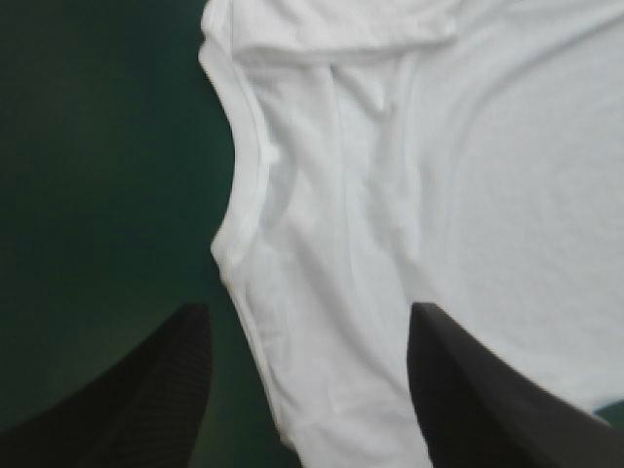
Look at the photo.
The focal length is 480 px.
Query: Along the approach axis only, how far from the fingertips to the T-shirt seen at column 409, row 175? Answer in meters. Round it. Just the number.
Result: 0.23
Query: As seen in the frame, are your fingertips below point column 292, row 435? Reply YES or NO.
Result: NO
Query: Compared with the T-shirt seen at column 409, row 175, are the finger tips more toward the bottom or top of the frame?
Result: bottom
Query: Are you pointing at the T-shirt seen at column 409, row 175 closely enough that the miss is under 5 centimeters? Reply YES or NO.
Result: NO
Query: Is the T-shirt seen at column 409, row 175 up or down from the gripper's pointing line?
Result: down
